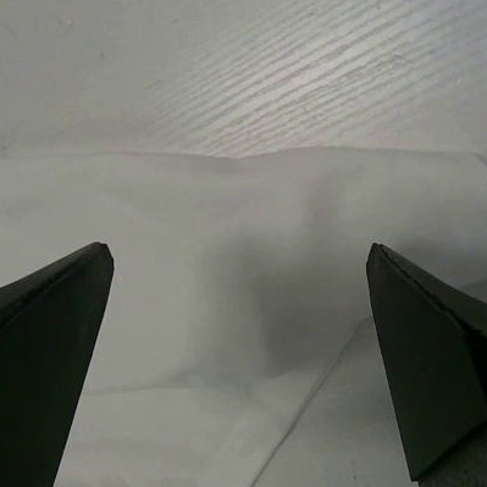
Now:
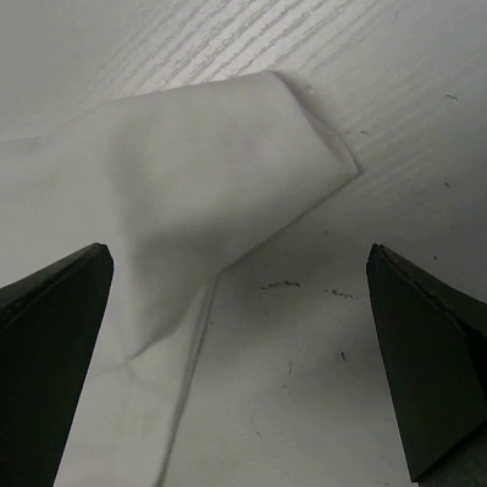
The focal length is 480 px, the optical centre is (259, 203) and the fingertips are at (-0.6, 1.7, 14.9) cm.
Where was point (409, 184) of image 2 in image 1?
out of view
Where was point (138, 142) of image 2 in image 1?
[338, 187]
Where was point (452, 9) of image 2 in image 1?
out of view
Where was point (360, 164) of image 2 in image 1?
out of view
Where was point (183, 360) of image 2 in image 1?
[306, 390]
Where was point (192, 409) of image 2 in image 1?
[295, 438]
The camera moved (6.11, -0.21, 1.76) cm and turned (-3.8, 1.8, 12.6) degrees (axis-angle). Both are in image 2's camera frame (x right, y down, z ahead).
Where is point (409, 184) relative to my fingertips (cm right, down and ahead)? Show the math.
Same point in image 1: out of view, so can't triangulate
Depth ≈ 16.0 cm
Right of the camera = (x - centre x) × depth / focal length = (409 - 259) × 16.0 / 480 = 5.0 cm
Down from the camera = (y - centre y) × depth / focal length = (184 - 203) × 16.0 / 480 = -0.6 cm
Offset = (right, down, depth) - fingertips = (5.0, -0.6, 16.0) - (-0.6, 1.7, 14.9) = (5.6, -2.3, 1.1) cm
Is that point where the fingertips would close? no
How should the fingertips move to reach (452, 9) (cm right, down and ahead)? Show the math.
Same point in image 1: out of view, so can't triangulate
Depth ≈ 14.3 cm
Right of the camera = (x - centre x) × depth / focal length = (452 - 259) × 14.3 / 480 = 5.7 cm
Down from the camera = (y - centre y) × depth / focal length = (9 - 203) × 14.3 / 480 = -5.8 cm
Offset = (right, down, depth) - fingertips = (5.7, -5.8, 14.3) - (-0.6, 1.7, 14.9) = (6.3, -7.5, -0.6) cm
Is that point where the fingertips would close? no
